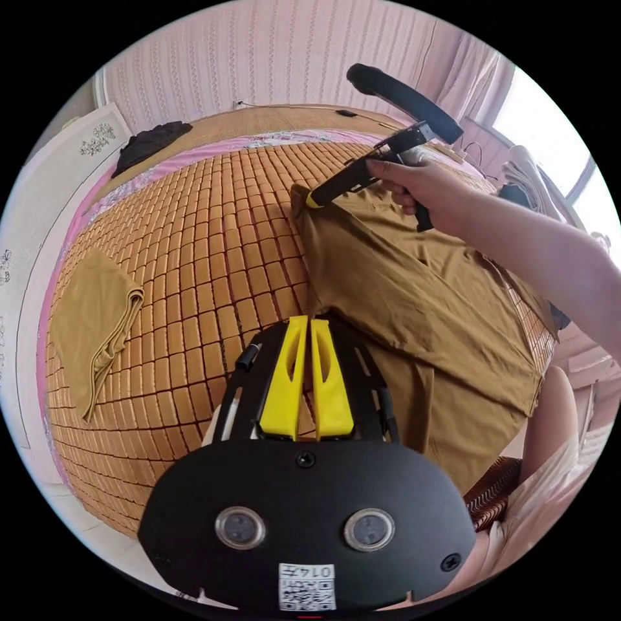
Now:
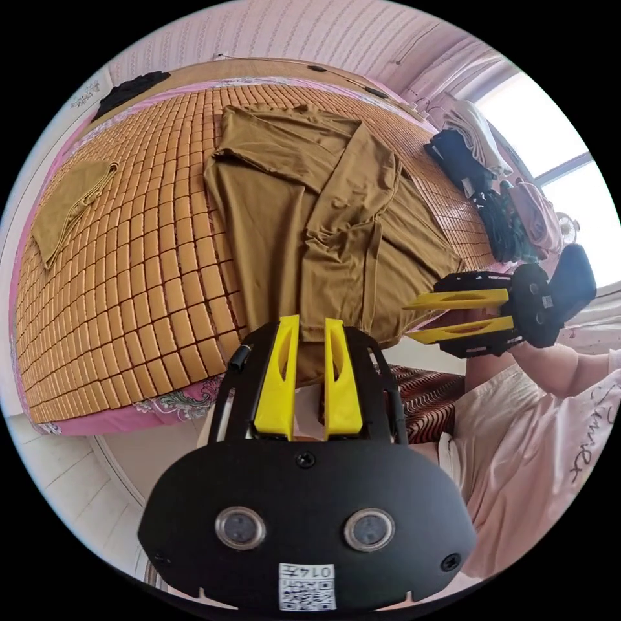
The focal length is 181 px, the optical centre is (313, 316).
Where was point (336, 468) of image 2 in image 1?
on the gripper
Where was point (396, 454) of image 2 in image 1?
on the gripper
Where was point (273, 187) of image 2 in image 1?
[391, 373]
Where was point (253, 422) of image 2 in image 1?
on the gripper
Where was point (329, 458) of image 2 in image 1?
on the gripper
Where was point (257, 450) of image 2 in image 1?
on the gripper
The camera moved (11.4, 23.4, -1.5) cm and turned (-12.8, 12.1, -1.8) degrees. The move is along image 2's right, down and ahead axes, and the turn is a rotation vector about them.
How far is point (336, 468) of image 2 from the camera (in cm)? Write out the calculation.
Same point in image 1: it moves with the camera, so can't triangulate
Depth by eye: about 4.3 cm
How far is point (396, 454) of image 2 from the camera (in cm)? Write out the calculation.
Same point in image 1: it moves with the camera, so can't triangulate
Depth by eye: about 4.5 cm
